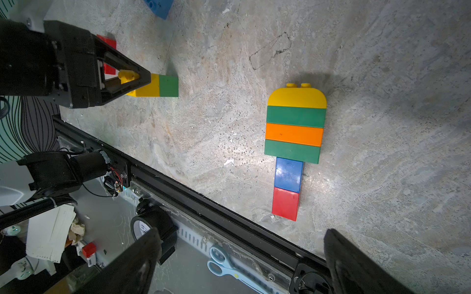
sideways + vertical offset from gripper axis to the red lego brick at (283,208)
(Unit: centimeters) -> right 5.6cm, down 7.8cm
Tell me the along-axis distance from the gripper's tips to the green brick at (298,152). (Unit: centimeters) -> 10.7cm
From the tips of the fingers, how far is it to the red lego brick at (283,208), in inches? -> 5.4in
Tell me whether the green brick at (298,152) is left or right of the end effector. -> right
